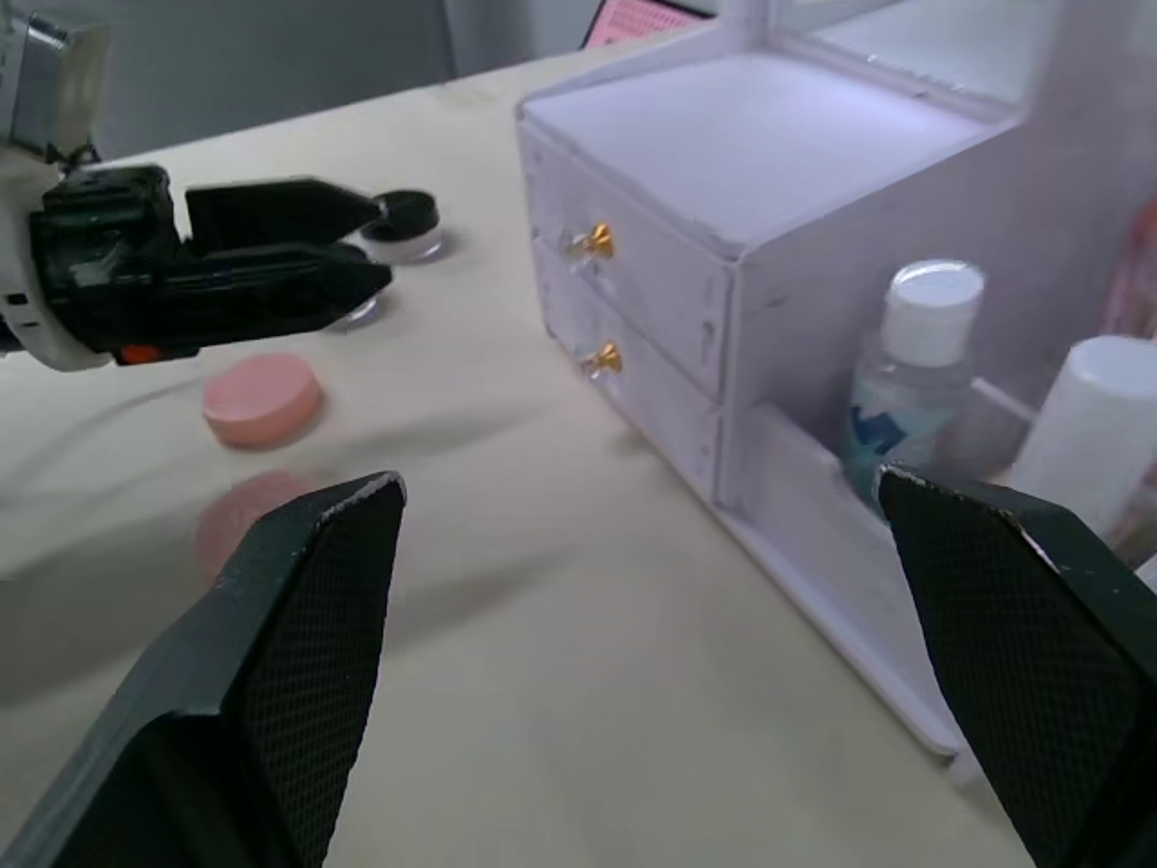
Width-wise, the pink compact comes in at 2.0 in.
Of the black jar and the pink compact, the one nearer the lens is the pink compact.
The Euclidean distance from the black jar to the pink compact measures 6.3 in.
